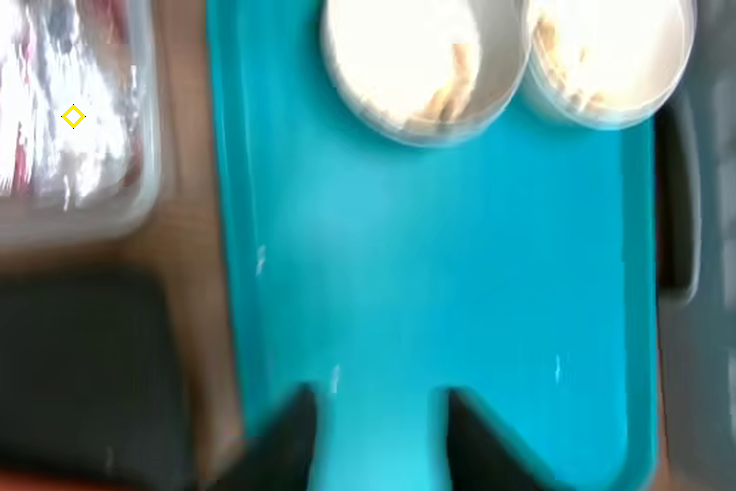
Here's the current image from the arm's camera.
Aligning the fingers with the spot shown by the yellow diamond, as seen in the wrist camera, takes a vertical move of three centimetres up.
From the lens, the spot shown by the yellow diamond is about twenty-two centimetres away.
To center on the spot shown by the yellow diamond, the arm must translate left.
